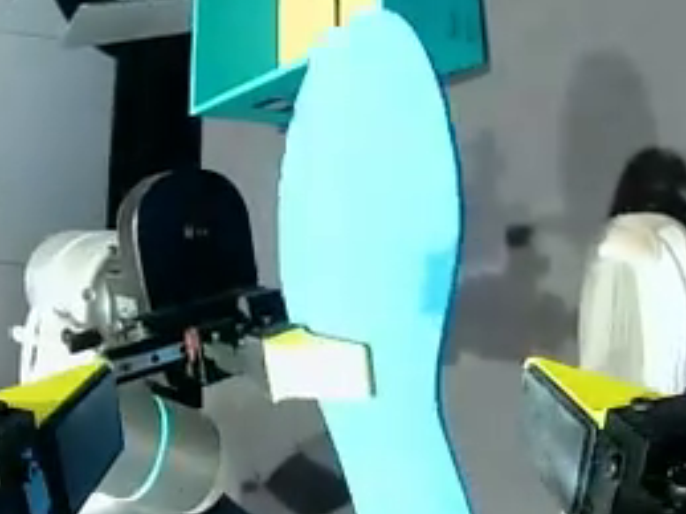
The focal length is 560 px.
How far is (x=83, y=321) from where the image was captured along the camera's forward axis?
327 millimetres

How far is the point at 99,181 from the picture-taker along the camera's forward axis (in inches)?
97.44

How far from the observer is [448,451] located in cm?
19.6

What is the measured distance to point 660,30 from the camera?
36.2 cm

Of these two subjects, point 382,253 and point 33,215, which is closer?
point 382,253

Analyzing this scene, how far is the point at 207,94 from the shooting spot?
0.703 meters

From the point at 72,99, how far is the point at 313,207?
256.9 centimetres

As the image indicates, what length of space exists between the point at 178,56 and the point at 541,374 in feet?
9.694

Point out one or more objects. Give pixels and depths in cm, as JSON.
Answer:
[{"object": "insole", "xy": [377, 276], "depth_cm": 20.0}]

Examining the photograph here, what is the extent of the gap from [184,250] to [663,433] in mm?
241

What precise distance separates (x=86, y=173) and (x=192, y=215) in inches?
96.36

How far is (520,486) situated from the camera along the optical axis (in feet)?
1.587

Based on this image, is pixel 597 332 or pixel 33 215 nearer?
pixel 597 332

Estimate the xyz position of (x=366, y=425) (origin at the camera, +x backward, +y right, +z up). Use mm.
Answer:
(-216, 10, -67)

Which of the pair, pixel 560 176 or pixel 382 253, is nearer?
pixel 382 253

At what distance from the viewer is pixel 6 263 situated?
216.8 centimetres

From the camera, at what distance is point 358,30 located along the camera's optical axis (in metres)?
0.203

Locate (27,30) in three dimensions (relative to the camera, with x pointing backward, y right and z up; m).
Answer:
(-2.155, -1.465, 1.004)
